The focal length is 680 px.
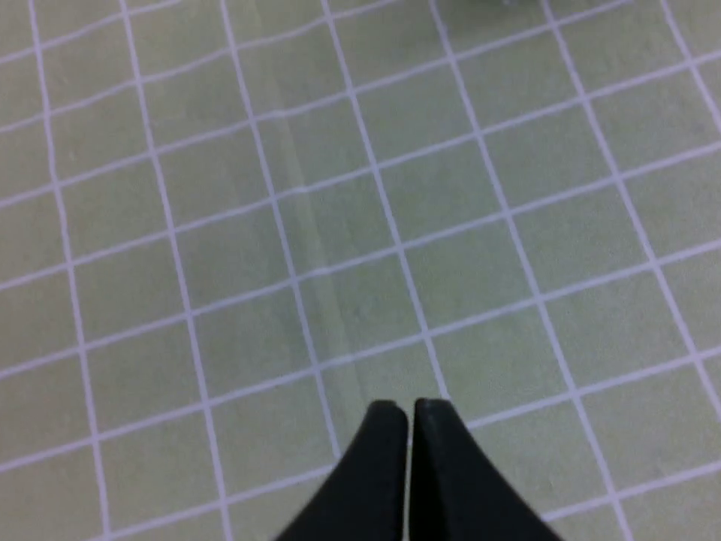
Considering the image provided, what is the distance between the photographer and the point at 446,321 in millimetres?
272

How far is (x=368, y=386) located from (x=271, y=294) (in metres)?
0.057

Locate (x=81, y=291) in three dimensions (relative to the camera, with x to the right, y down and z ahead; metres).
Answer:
(-0.121, 0.009, 0.303)

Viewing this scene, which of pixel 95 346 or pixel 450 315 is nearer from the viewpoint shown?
pixel 450 315

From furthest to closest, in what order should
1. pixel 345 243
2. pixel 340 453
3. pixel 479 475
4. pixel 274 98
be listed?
1. pixel 274 98
2. pixel 345 243
3. pixel 340 453
4. pixel 479 475

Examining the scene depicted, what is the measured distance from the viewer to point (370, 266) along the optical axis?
0.932 feet

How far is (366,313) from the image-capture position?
0.279 meters

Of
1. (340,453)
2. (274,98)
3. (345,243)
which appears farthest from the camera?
(274,98)

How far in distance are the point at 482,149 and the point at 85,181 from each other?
0.180 m

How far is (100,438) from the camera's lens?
28.3 centimetres

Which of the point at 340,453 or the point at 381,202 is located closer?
the point at 340,453

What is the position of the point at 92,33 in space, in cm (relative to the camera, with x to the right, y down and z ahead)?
(-13.1, -11.6, 34.1)

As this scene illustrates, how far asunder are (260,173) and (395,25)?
93mm

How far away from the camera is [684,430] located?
0.246 metres

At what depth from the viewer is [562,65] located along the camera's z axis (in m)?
0.296

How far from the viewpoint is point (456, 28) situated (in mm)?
310

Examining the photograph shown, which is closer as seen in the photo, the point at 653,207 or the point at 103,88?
the point at 653,207

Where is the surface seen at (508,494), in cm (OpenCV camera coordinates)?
(1.8, 2.8, 8.3)

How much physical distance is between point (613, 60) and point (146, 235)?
0.718 feet

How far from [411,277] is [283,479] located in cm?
9.5

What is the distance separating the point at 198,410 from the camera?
0.915 feet

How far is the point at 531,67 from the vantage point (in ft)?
0.978
